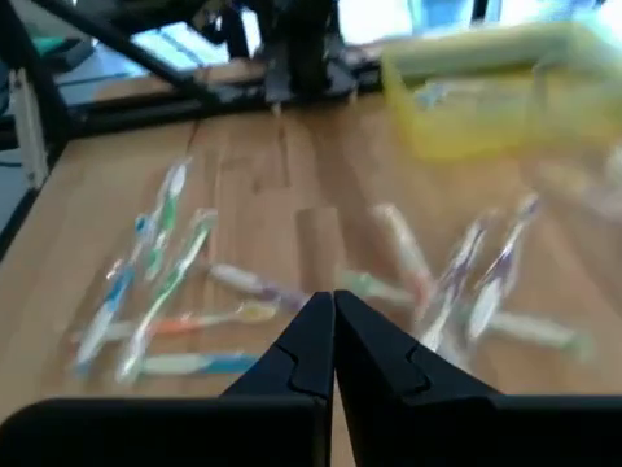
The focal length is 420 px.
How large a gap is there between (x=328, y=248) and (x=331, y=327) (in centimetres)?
31.3

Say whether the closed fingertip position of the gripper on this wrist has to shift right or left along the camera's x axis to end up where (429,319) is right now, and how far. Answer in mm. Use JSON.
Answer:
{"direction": "right", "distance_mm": 82}

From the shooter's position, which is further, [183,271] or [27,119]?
[27,119]

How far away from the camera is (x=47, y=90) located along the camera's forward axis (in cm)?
53.8

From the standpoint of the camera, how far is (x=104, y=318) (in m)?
0.35

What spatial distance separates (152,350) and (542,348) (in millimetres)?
295

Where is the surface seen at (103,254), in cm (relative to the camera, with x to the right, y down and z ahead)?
(-21.1, 2.2, 41.8)

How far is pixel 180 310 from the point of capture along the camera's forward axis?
14.03 inches

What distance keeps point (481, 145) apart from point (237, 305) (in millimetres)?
308

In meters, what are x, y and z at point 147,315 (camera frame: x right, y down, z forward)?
(-0.139, 0.070, 0.350)

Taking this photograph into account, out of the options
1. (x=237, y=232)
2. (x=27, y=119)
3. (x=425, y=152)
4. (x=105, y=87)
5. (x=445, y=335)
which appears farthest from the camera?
(x=105, y=87)

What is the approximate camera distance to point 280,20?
524 millimetres

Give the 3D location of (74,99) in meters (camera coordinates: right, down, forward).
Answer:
(-0.368, -0.209, 0.636)

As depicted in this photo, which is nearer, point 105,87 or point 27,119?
point 27,119

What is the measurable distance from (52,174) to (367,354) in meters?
0.59

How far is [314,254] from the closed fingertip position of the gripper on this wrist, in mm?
280

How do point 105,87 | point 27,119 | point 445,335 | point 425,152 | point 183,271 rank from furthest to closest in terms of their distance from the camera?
point 105,87 > point 27,119 > point 425,152 > point 183,271 > point 445,335

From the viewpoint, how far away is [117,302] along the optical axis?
14.31 inches

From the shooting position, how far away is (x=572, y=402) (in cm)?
3.5

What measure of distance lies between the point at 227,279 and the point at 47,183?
0.32 m

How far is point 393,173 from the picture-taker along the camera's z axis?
1.515 ft

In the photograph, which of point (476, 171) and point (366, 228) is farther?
point (476, 171)

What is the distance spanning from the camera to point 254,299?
0.36m

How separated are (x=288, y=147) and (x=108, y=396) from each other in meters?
0.34

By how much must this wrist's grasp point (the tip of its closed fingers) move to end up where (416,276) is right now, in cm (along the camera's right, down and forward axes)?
(8.2, 1.8, 24.8)

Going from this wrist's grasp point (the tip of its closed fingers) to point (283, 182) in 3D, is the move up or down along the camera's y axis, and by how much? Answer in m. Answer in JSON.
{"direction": "up", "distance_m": 0.076}

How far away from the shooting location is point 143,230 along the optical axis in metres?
0.43
